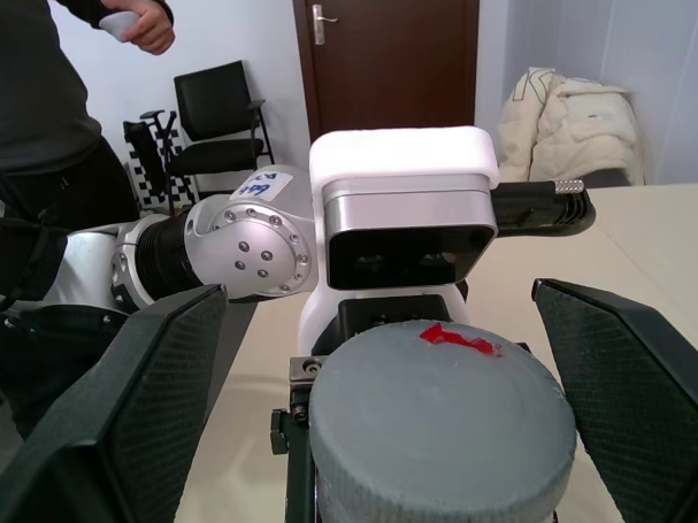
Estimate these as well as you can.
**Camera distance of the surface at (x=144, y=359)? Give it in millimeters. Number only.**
64

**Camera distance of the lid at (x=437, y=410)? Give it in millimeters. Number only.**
75

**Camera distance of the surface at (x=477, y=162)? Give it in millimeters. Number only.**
103

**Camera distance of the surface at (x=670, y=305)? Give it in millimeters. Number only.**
409

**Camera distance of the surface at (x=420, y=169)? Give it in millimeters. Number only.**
102

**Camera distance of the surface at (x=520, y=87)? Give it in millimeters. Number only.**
1254

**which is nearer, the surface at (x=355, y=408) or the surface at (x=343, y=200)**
surface at (x=355, y=408)

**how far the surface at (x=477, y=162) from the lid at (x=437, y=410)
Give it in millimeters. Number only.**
57

